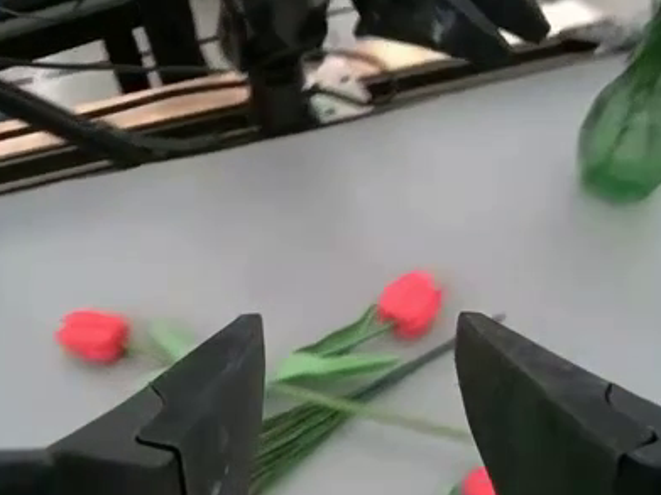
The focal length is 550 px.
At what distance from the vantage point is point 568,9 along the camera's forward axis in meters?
0.67

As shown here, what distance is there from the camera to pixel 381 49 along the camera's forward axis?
0.62m

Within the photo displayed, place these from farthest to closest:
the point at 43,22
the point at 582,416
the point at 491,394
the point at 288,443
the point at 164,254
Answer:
the point at 43,22, the point at 164,254, the point at 288,443, the point at 491,394, the point at 582,416

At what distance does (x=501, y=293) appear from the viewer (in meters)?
0.38

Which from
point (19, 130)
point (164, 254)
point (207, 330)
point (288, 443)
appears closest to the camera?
point (288, 443)

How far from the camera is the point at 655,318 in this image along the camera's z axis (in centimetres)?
36.2

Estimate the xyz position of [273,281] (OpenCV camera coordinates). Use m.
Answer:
(-0.043, 0.025, 0.405)

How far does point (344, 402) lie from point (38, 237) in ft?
0.99

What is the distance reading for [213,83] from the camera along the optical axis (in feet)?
1.99

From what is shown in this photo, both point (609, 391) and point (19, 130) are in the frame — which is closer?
point (609, 391)

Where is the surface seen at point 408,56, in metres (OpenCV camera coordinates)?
(0.085, -0.210, 0.601)

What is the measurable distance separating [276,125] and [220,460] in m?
0.47

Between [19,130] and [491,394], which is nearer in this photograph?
[491,394]

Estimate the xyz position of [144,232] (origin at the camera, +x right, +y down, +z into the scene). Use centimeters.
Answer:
(-15.5, -1.3, 44.8)

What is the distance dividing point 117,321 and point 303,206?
17.5cm

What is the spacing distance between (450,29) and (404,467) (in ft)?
0.77

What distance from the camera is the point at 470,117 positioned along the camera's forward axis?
52.6cm

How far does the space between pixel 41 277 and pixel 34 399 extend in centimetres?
11.0

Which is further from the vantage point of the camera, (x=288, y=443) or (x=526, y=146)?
(x=526, y=146)

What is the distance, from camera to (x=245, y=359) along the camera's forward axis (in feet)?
0.27

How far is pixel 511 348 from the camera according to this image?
8.8 cm

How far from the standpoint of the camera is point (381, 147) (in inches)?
19.77

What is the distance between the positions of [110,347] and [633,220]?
392 millimetres
